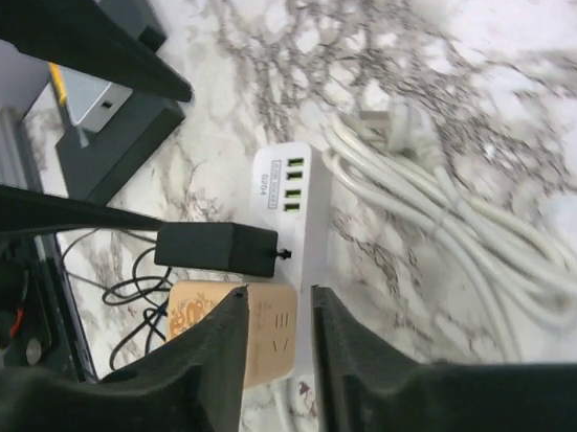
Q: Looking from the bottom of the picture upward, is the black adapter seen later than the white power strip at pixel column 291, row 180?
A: no
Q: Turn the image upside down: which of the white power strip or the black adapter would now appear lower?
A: the white power strip
